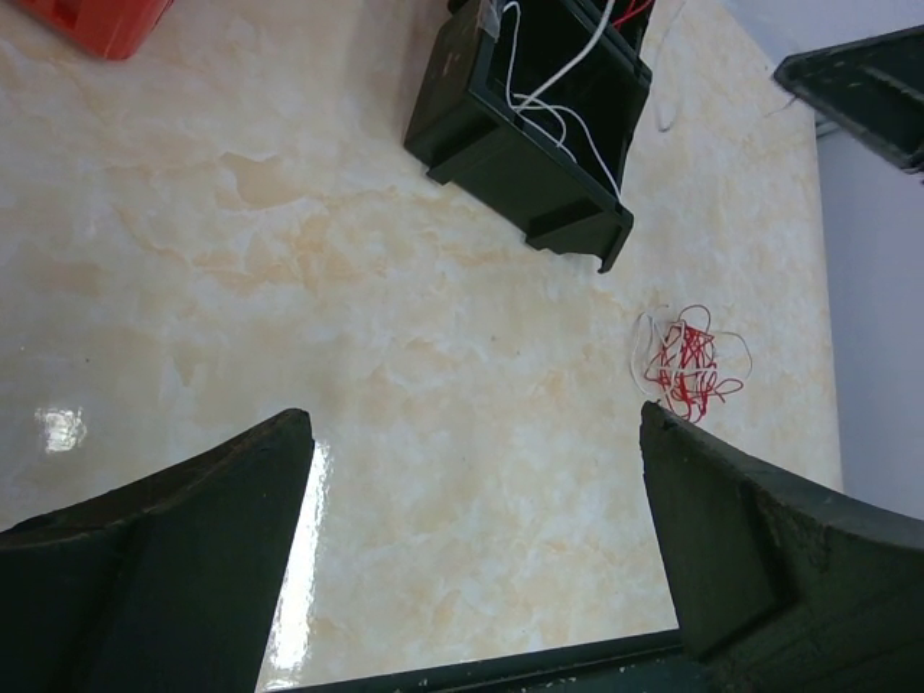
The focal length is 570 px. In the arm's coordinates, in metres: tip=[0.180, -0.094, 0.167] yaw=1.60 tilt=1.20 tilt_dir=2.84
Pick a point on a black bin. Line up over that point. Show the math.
Black bin: at (480, 145)
Spot straight below the gripper: (263, 440)
Error right in the image ≈ 0.089 m
Error up in the image ≈ 0.163 m
Image right, in the arm's axes = (cos(yaw), sin(yaw)) = (cos(1.60), sin(1.60)) = (-0.029, 1.000)
Image up, in the arm's axes = (-sin(yaw), cos(yaw)) = (-1.000, -0.029)
Move = error right × image right + error up × image up = 0.089 × (-0.029, 1.000) + 0.163 × (-1.000, -0.029) = (-0.166, 0.084) m
Goal = tip + move = (0.180, -0.094) + (-0.166, 0.084) = (0.014, -0.010) m
Length of the move = √((-0.166)² + 0.084²) = 0.186 m
Lined up already (within 0.02 m)? 0.186 ≥ 0.02, so no
